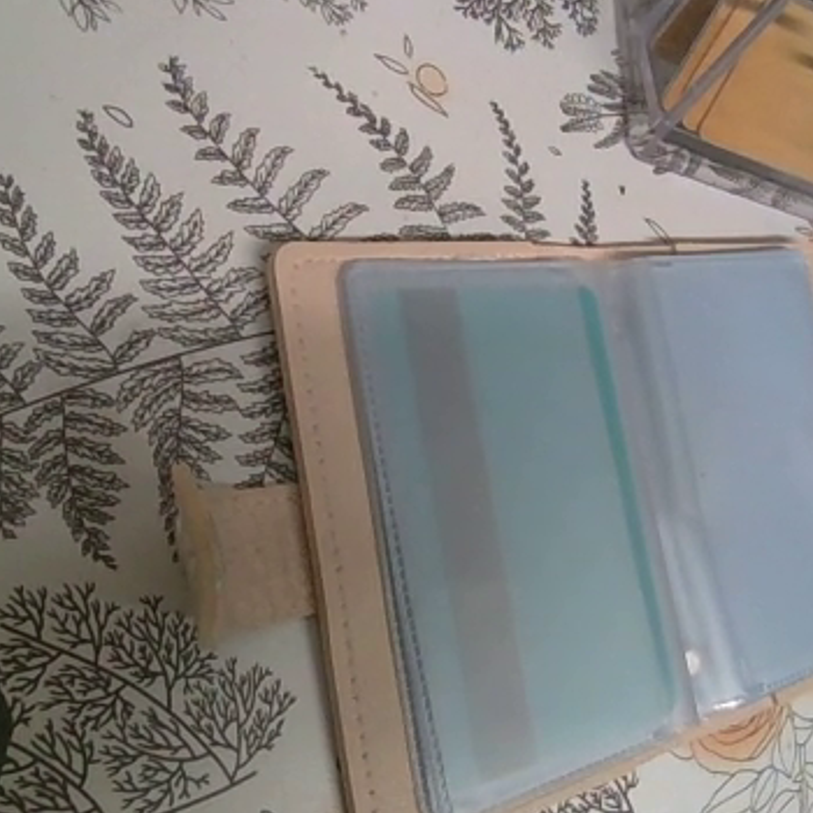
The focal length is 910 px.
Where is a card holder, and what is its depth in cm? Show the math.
Position in the image: (616, 505)
Edge pixels: (582, 263), (657, 743)
Apparent size = sqrt((657 - 582)**2 + (743 - 263)**2) = 486 px
Actual size ~ 9.5 cm
Depth = focal length * actual size / apparent size = 910 * 9.5 / 486 = 17.8 cm
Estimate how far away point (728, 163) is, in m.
0.232
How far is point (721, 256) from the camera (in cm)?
21.2
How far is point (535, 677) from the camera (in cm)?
16.0
